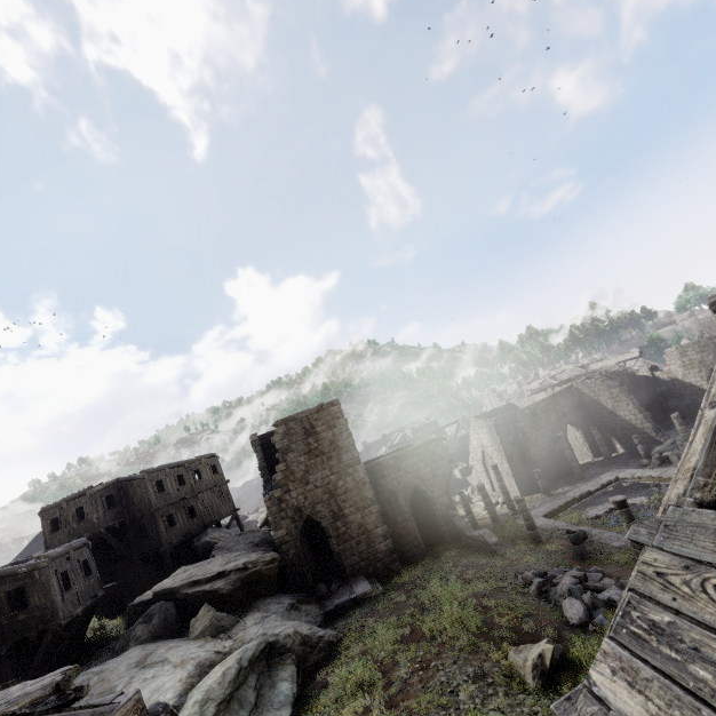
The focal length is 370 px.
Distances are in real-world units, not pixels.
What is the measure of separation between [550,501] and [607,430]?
1177 cm

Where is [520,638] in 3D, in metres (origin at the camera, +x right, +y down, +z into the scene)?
(5.20, 9.00, 11.52)

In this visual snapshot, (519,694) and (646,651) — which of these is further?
(519,694)

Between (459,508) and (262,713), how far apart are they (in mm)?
27440

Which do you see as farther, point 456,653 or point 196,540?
point 196,540

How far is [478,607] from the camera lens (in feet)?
43.8

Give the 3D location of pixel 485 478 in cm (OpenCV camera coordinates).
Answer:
(1274, 1223, 3631)

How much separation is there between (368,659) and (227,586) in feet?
27.9

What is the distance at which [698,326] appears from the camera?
202ft

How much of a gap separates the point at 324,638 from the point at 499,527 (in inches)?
508

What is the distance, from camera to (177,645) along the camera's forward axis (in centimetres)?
1458

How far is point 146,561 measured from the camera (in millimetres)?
26869

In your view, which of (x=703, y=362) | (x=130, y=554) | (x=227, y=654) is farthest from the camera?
(x=703, y=362)

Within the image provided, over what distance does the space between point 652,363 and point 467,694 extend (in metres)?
74.9

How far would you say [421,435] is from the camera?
215 ft

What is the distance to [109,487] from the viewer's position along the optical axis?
26896 mm

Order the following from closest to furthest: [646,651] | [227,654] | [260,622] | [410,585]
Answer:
[646,651]
[227,654]
[260,622]
[410,585]

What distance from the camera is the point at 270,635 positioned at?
550 inches

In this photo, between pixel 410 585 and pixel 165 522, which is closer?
pixel 410 585

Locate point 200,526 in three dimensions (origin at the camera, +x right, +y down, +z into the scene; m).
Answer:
(-12.94, 14.07, 30.06)

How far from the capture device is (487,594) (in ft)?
47.5

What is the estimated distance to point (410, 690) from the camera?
10.0m

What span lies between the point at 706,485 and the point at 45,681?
12694 millimetres
